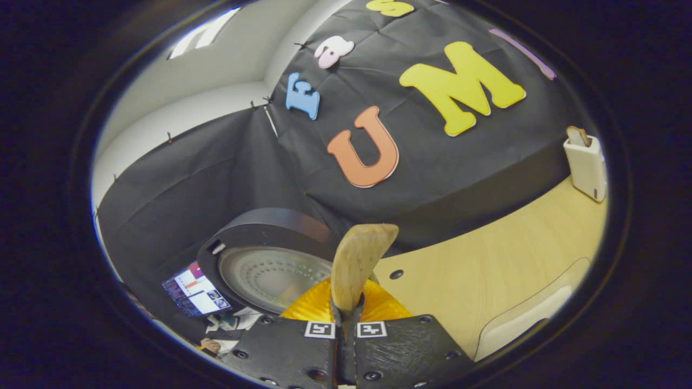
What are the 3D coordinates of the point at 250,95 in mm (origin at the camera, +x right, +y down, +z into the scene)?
(-952, -1316, 1245)

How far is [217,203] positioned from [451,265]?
1182mm

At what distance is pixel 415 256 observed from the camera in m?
0.62

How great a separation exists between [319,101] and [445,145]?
629 mm

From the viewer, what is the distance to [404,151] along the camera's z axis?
0.60m

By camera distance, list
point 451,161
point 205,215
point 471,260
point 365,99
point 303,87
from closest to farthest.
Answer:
point 471,260 → point 451,161 → point 365,99 → point 303,87 → point 205,215

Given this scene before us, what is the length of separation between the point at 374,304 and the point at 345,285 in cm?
2.5

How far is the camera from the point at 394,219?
0.75 meters

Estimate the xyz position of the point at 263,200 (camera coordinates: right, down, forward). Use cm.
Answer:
(-45.0, -6.6, 91.7)

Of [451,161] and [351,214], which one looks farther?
[351,214]

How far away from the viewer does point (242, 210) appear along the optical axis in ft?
2.98

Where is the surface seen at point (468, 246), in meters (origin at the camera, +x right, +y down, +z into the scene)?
(0.399, 0.131, 0.458)

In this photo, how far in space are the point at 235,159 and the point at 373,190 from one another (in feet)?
2.71

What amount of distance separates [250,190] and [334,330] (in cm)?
101.0

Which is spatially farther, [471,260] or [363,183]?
[363,183]

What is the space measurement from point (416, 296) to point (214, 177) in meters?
1.17

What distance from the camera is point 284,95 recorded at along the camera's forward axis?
0.83 m

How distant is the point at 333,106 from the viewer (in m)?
0.69

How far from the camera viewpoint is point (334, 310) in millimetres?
88

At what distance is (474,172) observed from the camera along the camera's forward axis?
0.46 meters

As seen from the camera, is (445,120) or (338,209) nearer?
(445,120)

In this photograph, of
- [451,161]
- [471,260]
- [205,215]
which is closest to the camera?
[471,260]

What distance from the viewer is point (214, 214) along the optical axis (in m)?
0.87
